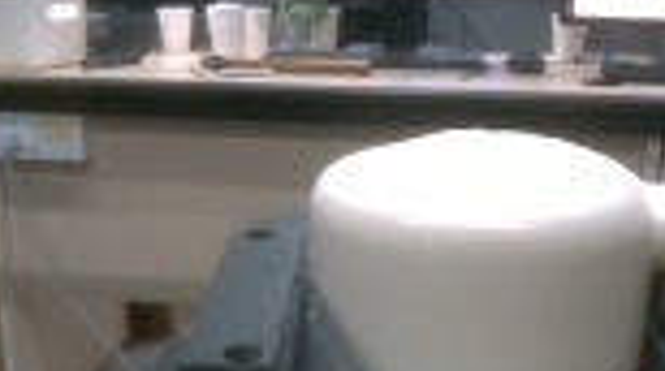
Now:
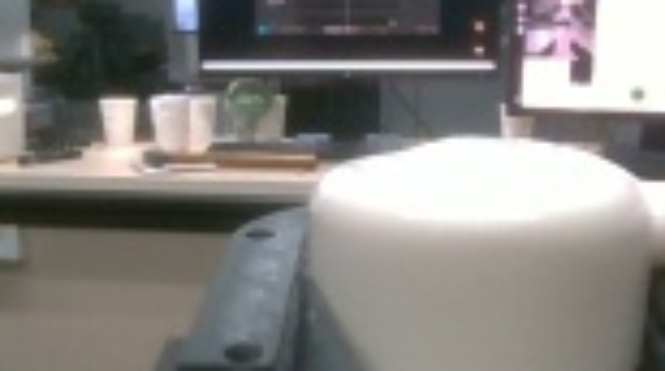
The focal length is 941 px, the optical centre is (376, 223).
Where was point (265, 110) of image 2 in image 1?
[318, 19]
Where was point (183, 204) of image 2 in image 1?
[241, 107]
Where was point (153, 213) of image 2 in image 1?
[212, 116]
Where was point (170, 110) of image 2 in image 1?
[226, 18]
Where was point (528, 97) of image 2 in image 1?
[582, 6]
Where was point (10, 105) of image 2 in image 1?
[73, 11]
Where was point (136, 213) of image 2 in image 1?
[195, 116]
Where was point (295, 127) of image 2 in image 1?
[348, 36]
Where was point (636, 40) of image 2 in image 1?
out of view
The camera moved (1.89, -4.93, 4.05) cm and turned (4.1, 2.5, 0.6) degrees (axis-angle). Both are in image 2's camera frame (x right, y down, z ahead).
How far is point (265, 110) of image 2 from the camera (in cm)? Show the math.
Same point in image 1: (318, 19)
Lens distortion: small
With the camera's turn undone = (318, 19) rotated by (-4.1, -2.5, -0.6) degrees = (276, 89)
Parallax in y = 89 - 110 = -21 px
Pixels from centre = 89 - 223 = -134 px
Depth = (focal length * move down - pixels from centre * move ahead) / parallax = (941 * (-4.93) - (-134) * 4.05) / (-21) = (-4639.13 - (-542.7)) / (-21) = -4096.43 / (-21) = 195.1 cm
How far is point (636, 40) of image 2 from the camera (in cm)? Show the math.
Same point in image 1: out of view, so can't triangulate
Estimated depth ~ 174.2 cm
